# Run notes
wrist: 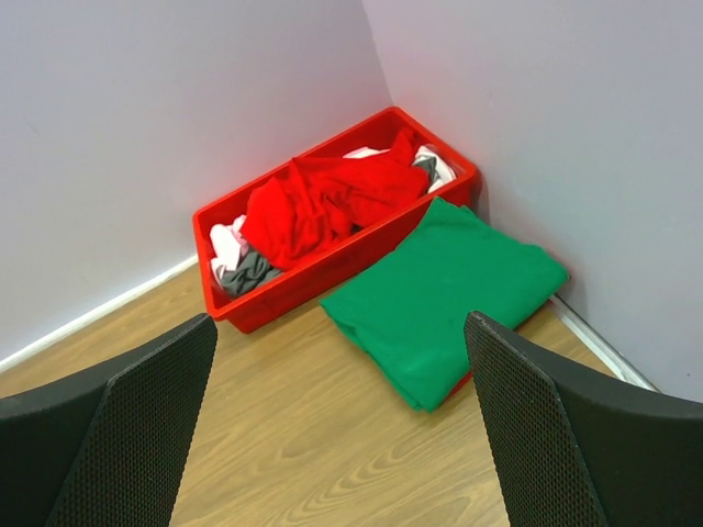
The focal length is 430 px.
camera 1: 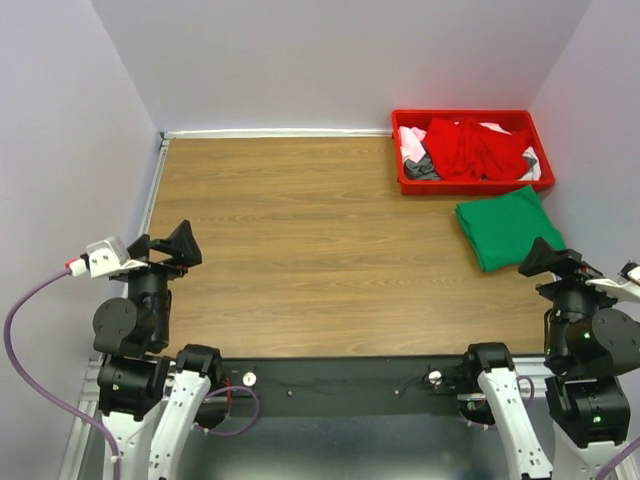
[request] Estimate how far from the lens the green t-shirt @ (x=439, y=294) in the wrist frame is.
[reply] 532 mm.
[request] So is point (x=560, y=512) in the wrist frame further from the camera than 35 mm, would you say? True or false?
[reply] True.
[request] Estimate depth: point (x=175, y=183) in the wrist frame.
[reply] 765 mm.
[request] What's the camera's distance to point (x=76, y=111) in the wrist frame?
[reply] 641 mm.
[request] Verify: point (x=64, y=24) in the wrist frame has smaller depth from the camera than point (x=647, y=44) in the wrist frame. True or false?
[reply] False.
